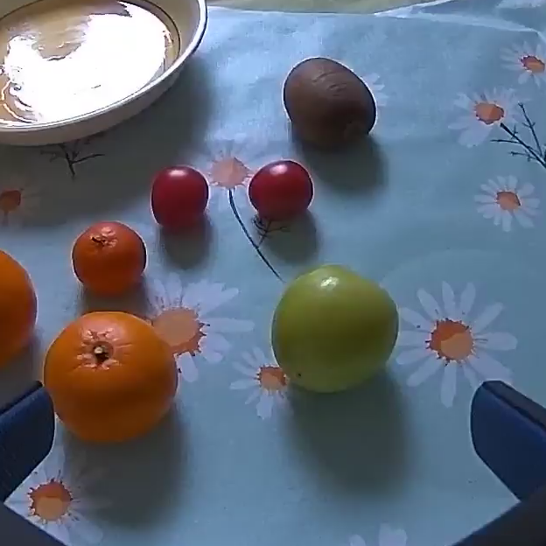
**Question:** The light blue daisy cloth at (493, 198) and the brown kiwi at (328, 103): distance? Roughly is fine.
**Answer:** 4 in

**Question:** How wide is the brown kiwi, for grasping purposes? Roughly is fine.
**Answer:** 2 in

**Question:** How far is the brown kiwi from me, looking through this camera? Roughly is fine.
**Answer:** 14 in

